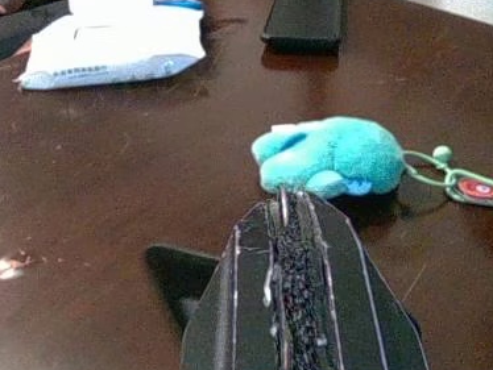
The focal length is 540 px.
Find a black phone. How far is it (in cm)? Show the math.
Pixel: (305, 17)
Endpoints: (269, 16), (341, 19)
Apparent size = sqrt((341 - 269)^2 + (19 - 16)^2) = 72 px
Real size ≈ 7.3 cm
Depth = focal length * real size / apparent size = 540 * 7.3 / 72 = 54.8 cm
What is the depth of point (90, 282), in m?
0.310
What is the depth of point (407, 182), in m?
0.362
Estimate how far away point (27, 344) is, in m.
0.279
